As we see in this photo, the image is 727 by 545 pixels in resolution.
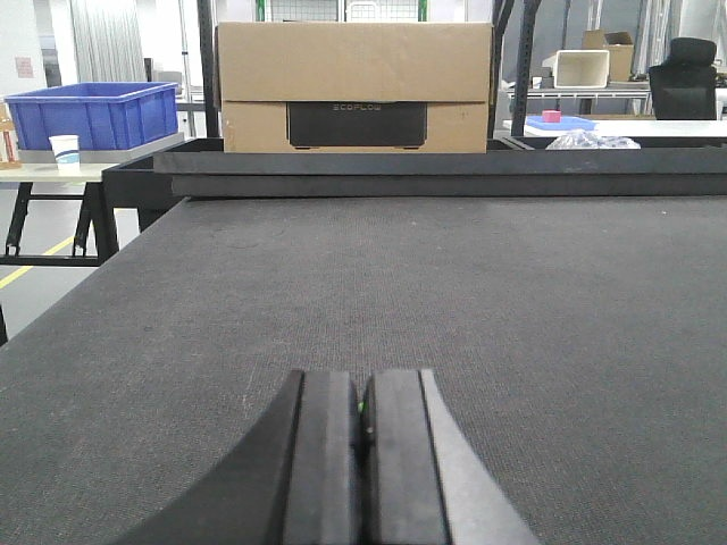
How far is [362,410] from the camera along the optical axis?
0.10m

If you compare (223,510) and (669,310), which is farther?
(669,310)

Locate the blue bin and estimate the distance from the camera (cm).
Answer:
(92, 114), 147.8 cm

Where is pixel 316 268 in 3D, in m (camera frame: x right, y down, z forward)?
(-0.040, 0.025, 0.652)

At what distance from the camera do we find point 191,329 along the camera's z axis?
51.1 centimetres

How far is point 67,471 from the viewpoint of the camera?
337 millimetres

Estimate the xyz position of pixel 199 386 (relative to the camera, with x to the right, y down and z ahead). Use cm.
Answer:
(-11.3, 10.5, 42.2)

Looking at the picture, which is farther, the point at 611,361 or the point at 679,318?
the point at 679,318

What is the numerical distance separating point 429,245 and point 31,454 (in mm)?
500

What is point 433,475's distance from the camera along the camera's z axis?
0.267ft

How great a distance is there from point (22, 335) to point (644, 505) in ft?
1.66

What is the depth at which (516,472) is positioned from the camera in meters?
0.33

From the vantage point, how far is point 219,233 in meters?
0.79

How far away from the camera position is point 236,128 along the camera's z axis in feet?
3.14

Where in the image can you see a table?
(114,168)

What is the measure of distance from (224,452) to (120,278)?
1.146ft

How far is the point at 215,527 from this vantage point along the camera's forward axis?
0.07m

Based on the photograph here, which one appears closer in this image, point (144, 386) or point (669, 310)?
point (144, 386)
